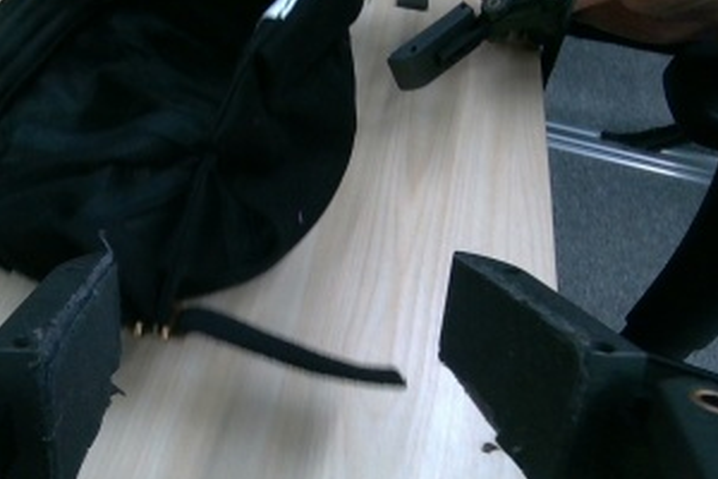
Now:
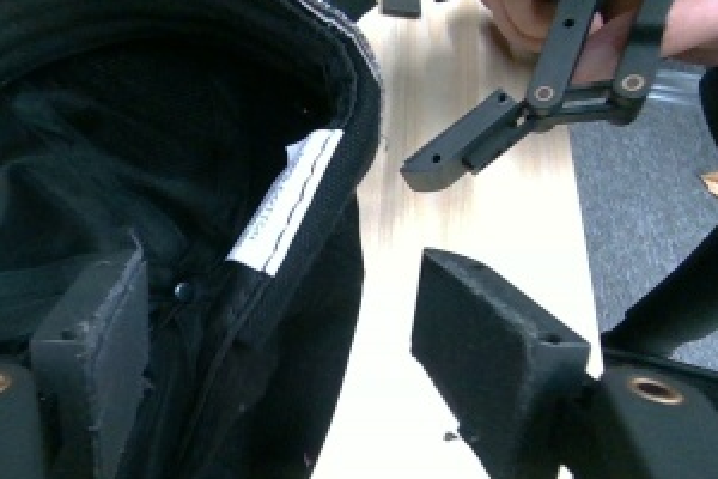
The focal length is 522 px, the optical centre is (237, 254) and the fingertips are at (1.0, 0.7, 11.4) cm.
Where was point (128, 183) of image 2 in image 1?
[183, 88]
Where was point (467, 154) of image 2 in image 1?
[438, 50]
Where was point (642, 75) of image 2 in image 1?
out of view
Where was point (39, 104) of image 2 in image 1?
[129, 24]
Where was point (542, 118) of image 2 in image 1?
[493, 23]
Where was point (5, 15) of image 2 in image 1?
out of view
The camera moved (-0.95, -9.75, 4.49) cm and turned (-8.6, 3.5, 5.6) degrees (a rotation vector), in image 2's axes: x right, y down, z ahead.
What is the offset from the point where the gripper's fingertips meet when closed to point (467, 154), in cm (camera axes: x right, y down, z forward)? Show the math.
Match in image 1: (438, 50)
Lens distortion: small
Without the rotation = (438, 50) rotated by (8.6, -3.5, -5.6) degrees = (390, -60)
Parallax in y = -60 - 154 = -214 px
Pixels from centre = -60 - 254 = -314 px
Depth = (focal length * move down - pixels from centre * move ahead) / parallax = (522 * (-9.75) - (-314) * 4.49) / (-214) = (-5089.5 - (-1409.86)) / (-214) = -3679.64 / (-214) = 17.2 cm
Right of the camera = (x - centre x) * depth / focal length = (467 - 237) * 17.2 / 522 = 7.6 cm
Down from the camera = (y - centre y) * depth / focal length = (154 - 254) * 17.2 / 522 = -3.3 cm
From the fingertips = (right, down, depth) - fingertips = (7.6, -3.3, 17.2) - (1.0, 0.7, 11.4) = (6.6, -4.0, 5.8) cm
Between the fingers? no
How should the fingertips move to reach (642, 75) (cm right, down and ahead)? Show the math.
Match in image 1: out of view, so can't triangulate
Depth by eye: about 15.1 cm
Right of the camera: about 11.9 cm
Down from the camera: about -5.2 cm
From the fingertips = (right, down, depth) - fingertips = (11.9, -5.2, 15.1) - (1.0, 0.7, 11.4) = (10.9, -5.9, 3.7) cm
Between the fingers? no
